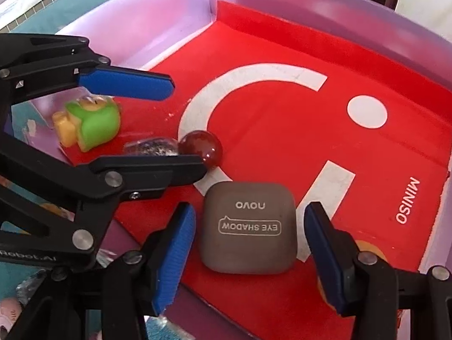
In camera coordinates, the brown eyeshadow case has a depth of 11.8 cm.
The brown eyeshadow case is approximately 4.6 cm in width.
